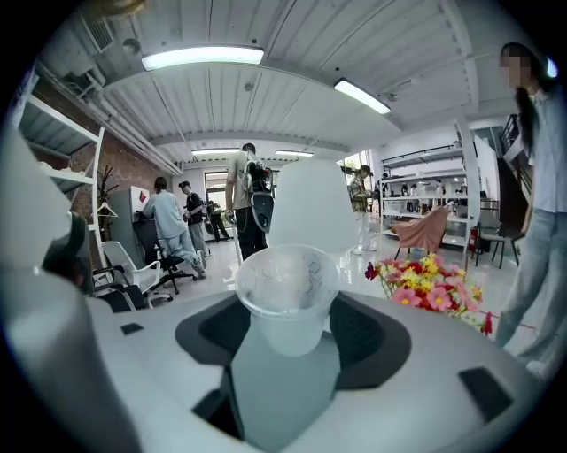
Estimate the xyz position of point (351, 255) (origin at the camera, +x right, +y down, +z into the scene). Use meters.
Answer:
(1.160, 0.559, 2.299)

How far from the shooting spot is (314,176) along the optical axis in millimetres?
237

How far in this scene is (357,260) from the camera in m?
2.048

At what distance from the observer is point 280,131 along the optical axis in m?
2.978

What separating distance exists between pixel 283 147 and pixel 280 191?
4.274m

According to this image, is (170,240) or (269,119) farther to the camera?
(269,119)

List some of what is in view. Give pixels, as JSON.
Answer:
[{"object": "tray", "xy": [284, 390]}, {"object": "cup", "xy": [284, 296]}]

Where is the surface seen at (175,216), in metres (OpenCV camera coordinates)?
(-1.535, -0.119, 1.504)

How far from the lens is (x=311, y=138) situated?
3.432 meters

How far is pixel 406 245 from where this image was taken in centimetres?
156.5

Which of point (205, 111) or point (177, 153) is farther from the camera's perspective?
point (177, 153)

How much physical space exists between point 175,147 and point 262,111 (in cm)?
255.0

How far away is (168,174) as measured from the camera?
3.411 m

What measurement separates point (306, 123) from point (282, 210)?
11.205 ft

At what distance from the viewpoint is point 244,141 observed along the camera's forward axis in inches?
117.58

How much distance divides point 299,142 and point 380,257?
11.322ft

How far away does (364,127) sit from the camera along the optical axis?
8.844ft

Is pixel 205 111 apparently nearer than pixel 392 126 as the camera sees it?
Yes
